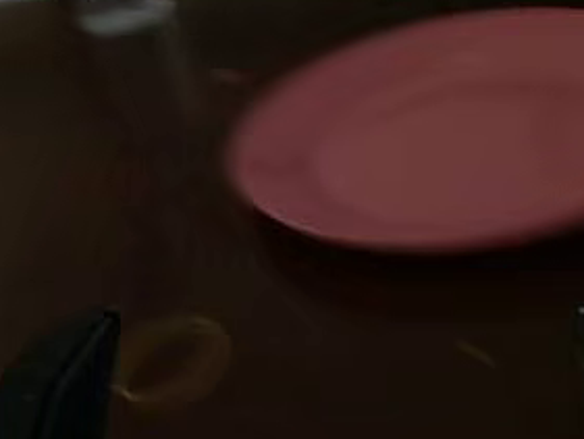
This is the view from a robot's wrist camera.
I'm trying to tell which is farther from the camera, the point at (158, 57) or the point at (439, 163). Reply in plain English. Of the point at (158, 57) and the point at (439, 163), the more remote from the camera is the point at (158, 57).
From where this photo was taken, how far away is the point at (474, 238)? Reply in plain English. From the lens, the point at (474, 238) is about 30.3 centimetres away.
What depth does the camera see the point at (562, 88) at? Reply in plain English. From where the picture was taken, the point at (562, 88) is about 38.2 centimetres away.
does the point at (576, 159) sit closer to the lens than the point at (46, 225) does Yes
